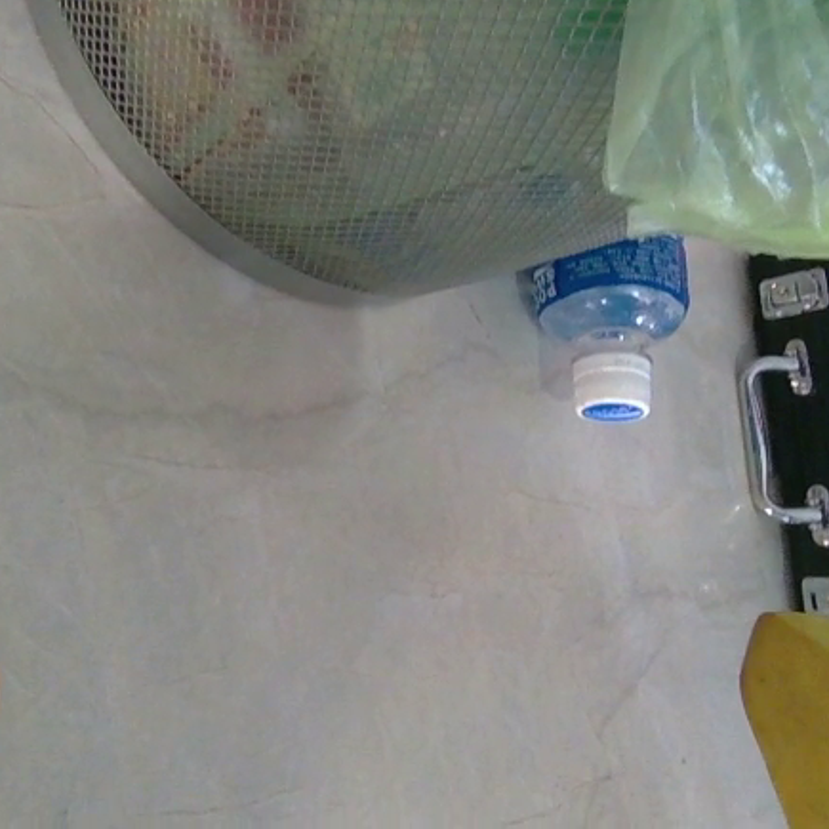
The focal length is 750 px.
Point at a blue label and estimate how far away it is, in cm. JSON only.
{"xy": [648, 262], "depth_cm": 29.8}
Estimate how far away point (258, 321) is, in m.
0.238
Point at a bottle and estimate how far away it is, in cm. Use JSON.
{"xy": [610, 300], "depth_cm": 30.1}
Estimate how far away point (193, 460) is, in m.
0.213
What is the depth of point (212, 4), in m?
0.157
